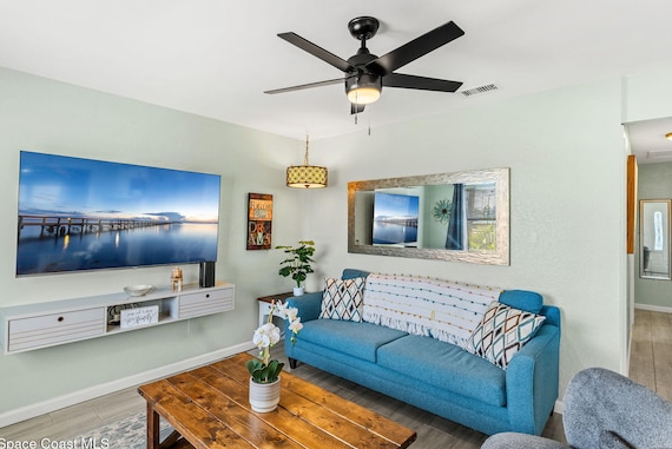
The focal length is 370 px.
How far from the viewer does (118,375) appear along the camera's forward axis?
314 centimetres

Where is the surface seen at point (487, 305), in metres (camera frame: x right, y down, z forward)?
(1.19, 0.64, 2.95)

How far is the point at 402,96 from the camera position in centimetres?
313

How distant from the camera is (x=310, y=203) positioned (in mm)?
4776

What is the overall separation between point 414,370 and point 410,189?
1844 mm

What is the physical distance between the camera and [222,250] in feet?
12.7

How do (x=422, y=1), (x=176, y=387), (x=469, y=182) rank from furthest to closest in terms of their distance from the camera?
(x=469, y=182) → (x=176, y=387) → (x=422, y=1)

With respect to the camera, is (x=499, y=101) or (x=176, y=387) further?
(x=499, y=101)

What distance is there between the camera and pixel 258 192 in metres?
4.23

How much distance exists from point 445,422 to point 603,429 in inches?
50.3

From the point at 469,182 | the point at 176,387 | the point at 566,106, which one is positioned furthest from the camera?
the point at 469,182

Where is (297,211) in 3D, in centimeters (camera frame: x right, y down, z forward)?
(-50, -17, 474)

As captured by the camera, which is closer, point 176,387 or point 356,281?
point 176,387

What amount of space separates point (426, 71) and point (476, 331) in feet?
6.36

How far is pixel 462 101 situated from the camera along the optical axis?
3265 mm

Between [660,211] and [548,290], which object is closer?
[548,290]

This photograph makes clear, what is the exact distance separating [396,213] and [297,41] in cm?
250

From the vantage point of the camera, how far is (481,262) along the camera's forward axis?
3275 millimetres

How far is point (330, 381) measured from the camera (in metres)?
3.34

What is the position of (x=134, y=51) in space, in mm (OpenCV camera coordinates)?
(-1298, -1119, 2319)

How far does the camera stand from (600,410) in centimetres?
166

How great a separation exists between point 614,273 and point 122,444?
3506 millimetres

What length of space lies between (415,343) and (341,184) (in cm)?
214
